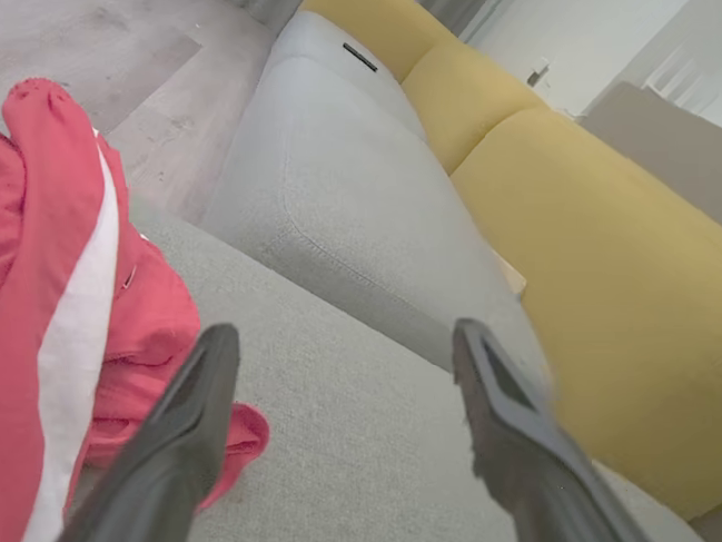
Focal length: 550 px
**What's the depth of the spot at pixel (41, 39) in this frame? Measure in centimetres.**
135.1

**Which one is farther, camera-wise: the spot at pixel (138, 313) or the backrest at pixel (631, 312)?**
backrest at pixel (631, 312)

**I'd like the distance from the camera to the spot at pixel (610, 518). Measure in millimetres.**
65

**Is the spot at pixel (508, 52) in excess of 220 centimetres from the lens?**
yes

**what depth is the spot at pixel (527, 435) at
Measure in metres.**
0.077

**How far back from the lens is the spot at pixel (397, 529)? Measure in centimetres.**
30.6

